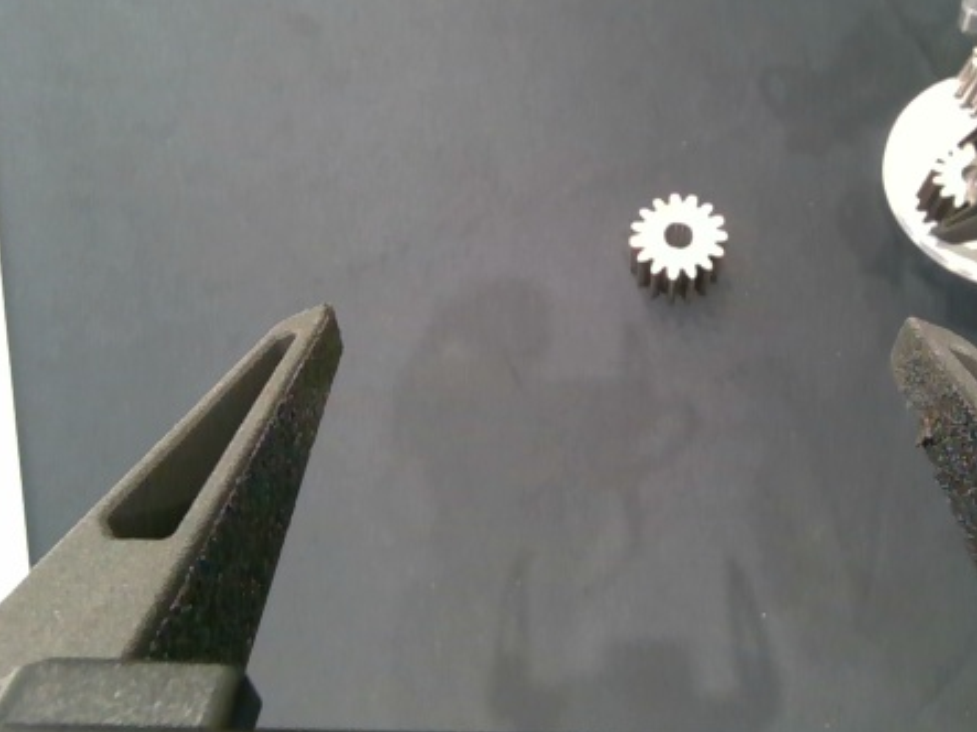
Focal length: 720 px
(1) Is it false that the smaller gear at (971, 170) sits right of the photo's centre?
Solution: no
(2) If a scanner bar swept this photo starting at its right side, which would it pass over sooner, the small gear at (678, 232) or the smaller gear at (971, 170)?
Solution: the smaller gear
